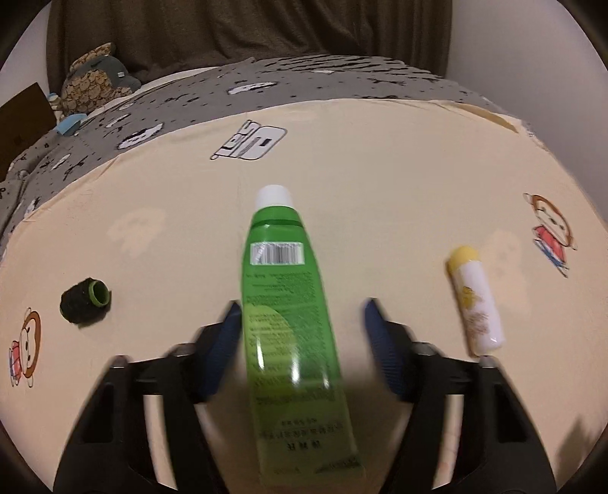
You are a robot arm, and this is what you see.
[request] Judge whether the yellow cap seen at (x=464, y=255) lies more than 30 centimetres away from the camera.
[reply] no
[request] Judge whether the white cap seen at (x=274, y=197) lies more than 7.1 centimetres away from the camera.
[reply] yes
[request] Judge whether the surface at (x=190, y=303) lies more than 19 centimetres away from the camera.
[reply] no
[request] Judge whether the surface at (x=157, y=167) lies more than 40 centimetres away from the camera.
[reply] no
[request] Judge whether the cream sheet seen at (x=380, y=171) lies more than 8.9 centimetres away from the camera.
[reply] yes
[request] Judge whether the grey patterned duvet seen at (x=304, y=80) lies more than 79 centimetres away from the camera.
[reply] no
